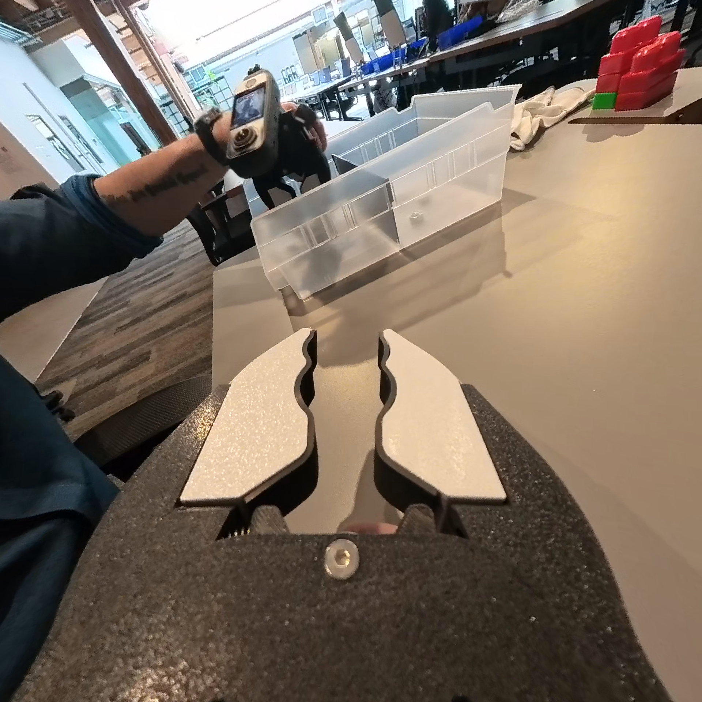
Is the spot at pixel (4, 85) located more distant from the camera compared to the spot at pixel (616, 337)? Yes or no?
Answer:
yes
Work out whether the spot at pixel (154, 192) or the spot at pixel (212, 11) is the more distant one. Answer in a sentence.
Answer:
Looking at the spot at pixel (154, 192) and the spot at pixel (212, 11), the one further back is the spot at pixel (212, 11).
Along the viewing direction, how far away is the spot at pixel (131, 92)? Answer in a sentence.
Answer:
Along the camera's viewing axis, the spot at pixel (131, 92) is 106.1 in out.
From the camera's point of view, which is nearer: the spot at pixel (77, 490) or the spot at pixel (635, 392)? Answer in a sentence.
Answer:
Out of the spot at pixel (77, 490) and the spot at pixel (635, 392), closest to the camera is the spot at pixel (635, 392).
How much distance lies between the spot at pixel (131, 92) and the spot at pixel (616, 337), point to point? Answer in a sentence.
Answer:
The segment joining the spot at pixel (131, 92) and the spot at pixel (616, 337) has a length of 160.4 in.
